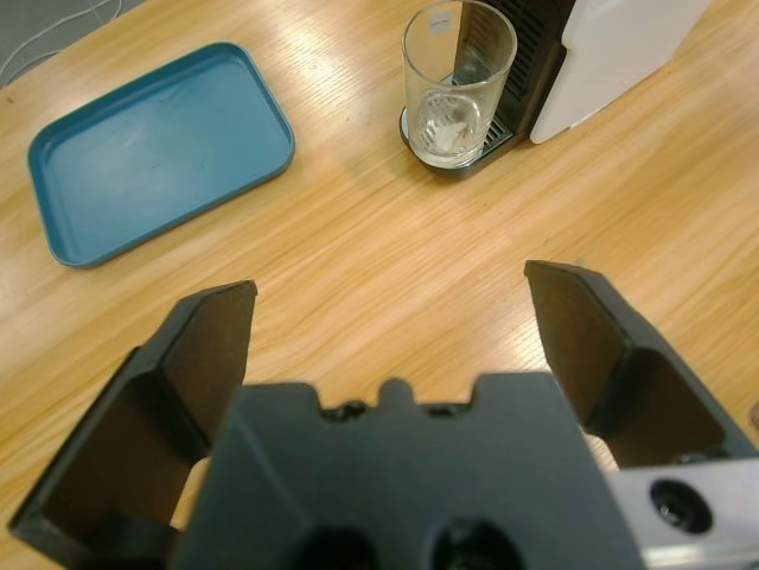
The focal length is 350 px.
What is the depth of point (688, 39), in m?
0.346
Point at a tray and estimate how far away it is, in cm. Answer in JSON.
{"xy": [193, 133], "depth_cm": 33.8}
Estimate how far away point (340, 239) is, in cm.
30.8
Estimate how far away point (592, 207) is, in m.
0.306
